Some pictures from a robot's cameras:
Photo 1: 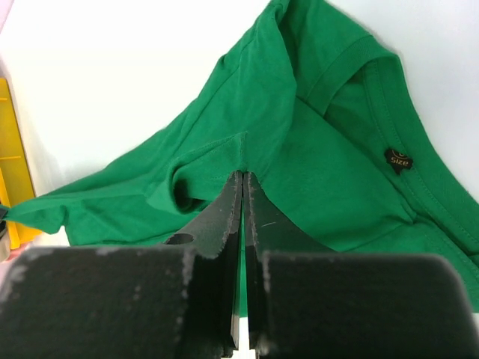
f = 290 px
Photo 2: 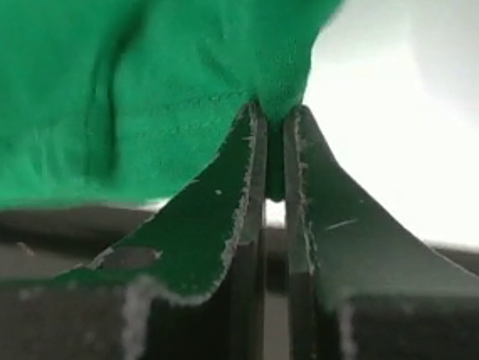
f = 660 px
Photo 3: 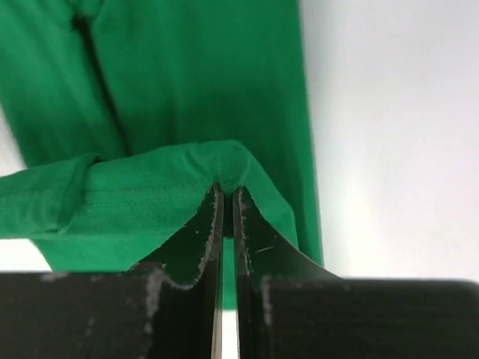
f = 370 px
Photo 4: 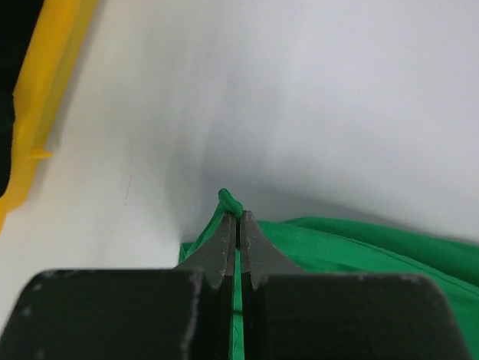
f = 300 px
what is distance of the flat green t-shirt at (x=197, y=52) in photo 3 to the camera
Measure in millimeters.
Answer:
193
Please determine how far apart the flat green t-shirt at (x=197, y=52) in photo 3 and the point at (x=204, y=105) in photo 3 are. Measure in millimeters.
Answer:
28
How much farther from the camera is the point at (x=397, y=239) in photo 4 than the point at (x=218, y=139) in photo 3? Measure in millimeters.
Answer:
44
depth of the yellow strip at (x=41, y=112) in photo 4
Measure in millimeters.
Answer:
182
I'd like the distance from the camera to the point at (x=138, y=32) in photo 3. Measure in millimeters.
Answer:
200
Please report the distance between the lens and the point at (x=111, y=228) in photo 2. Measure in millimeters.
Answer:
304
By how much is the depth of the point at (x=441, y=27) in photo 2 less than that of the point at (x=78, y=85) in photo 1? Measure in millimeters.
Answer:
260
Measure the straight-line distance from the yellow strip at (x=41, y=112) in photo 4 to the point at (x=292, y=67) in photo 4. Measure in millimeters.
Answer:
176
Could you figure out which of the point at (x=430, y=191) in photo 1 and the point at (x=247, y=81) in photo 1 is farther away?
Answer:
point at (x=247, y=81) in photo 1
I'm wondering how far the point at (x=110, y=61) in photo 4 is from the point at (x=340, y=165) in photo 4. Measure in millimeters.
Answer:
194
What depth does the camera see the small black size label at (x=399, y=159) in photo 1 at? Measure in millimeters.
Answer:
201
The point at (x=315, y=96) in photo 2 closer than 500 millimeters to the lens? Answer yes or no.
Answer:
Yes
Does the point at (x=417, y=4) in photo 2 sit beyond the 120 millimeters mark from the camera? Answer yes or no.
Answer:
Yes
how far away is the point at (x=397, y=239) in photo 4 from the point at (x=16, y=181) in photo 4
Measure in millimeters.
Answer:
289
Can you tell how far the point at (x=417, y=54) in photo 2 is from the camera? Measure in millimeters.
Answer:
208
